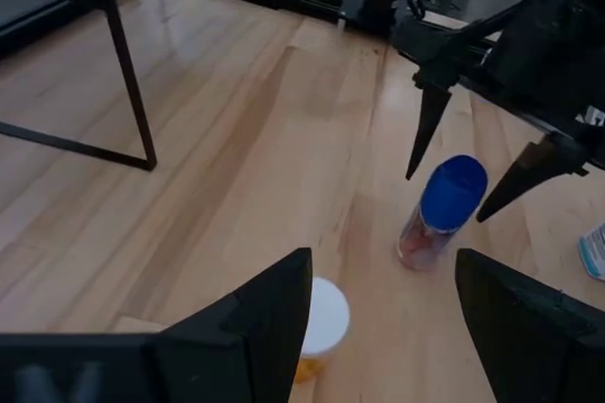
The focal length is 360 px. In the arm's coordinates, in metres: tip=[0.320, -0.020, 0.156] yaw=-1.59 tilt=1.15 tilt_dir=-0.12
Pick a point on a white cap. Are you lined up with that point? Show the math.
White cap: pixel (327, 325)
Going straight down, the gripper lands: below the picture
Gap right in the picture ≈ -0.005 m
Gap up in the picture ≈ 0.029 m
Picture right, in the arm's axes = (cos(yaw), sin(yaw)) = (cos(-1.59), sin(-1.59)) = (-0.019, -1.000)
Picture up, in the arm's axes = (-sin(yaw), cos(yaw)) = (1.000, -0.019)
Move = gap right * picture right + gap up * picture up = -0.005 * (-0.019, -1.000) + 0.029 * (1.000, -0.019) = (0.029, 0.004) m
Target = tip + move = (0.320, -0.020) + (0.029, 0.004) = (0.349, -0.016) m
Length of the move = sqrt(0.029^2 + 0.004^2) = 0.029 m
Lined up (within 0.02 m)? 0.029 >= 0.02, so no
